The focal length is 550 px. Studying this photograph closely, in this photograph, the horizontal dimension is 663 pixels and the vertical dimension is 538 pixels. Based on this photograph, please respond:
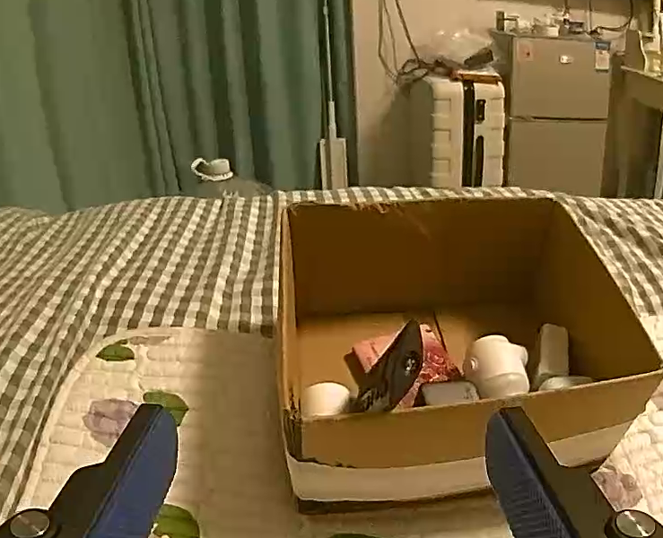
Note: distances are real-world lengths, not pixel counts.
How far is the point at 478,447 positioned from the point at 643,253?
0.37m

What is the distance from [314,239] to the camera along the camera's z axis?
0.41m

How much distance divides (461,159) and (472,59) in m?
0.35

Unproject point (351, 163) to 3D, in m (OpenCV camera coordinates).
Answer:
(0.084, -0.450, 2.336)

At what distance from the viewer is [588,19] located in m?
1.95

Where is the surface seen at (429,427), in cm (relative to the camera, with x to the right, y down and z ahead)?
(4.8, 7.8, 26.3)

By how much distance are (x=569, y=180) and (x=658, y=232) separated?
57.92 inches

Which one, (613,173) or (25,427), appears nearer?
(25,427)

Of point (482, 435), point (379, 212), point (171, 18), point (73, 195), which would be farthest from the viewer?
point (171, 18)

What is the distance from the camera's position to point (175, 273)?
0.50m

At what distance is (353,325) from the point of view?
446mm

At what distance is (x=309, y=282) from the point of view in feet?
1.41

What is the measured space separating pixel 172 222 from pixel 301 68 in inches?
69.58

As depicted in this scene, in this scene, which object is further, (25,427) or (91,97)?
(91,97)

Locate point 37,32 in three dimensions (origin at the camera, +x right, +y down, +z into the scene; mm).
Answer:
(-851, -686, 1333)

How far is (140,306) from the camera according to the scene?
0.45 meters

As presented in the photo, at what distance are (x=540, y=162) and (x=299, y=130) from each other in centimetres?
100.7

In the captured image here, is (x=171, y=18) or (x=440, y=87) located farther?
(x=171, y=18)

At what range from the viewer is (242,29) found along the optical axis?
6.874 feet

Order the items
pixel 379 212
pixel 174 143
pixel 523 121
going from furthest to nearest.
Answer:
pixel 174 143, pixel 523 121, pixel 379 212

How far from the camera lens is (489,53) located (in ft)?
5.75

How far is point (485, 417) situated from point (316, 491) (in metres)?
0.11

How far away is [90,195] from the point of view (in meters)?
1.73
